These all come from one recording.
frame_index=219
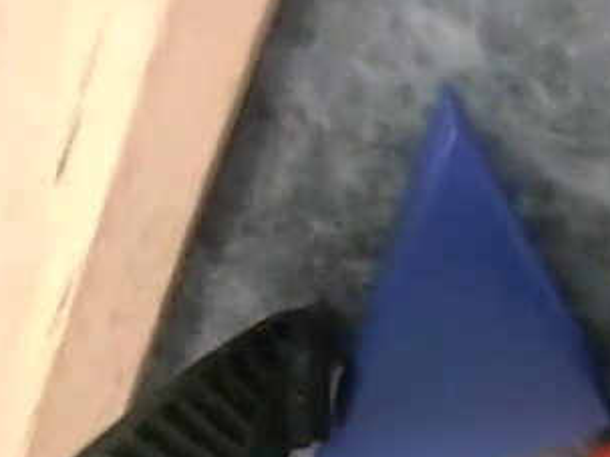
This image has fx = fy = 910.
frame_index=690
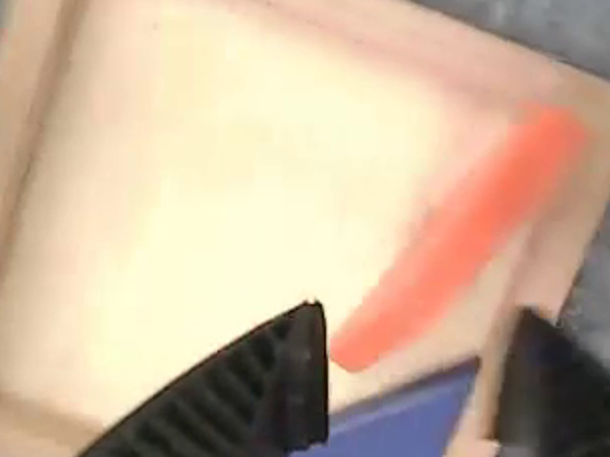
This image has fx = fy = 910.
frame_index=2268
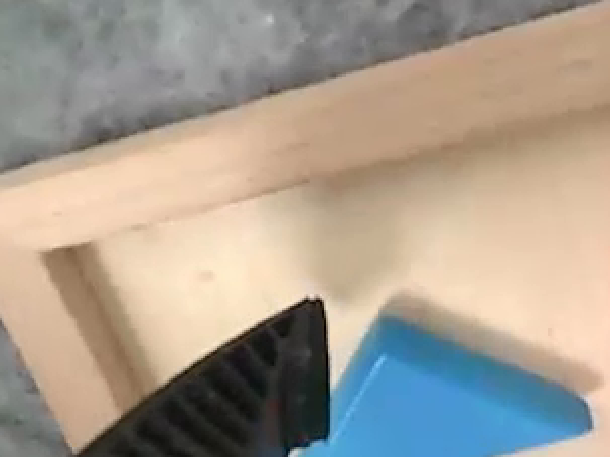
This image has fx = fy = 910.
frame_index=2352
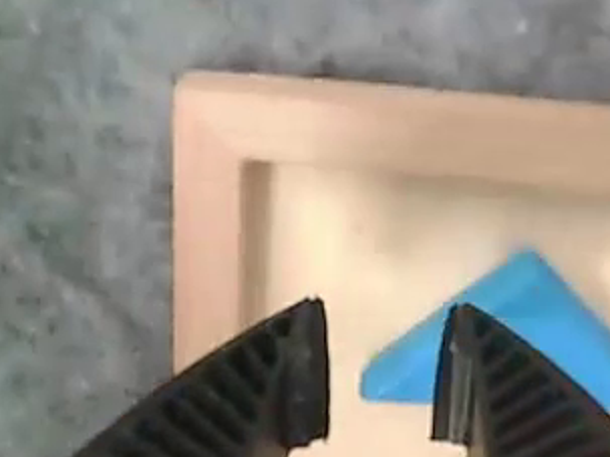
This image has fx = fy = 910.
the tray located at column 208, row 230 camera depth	13cm
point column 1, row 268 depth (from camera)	15cm
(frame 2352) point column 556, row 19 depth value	12cm
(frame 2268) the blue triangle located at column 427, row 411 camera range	13cm
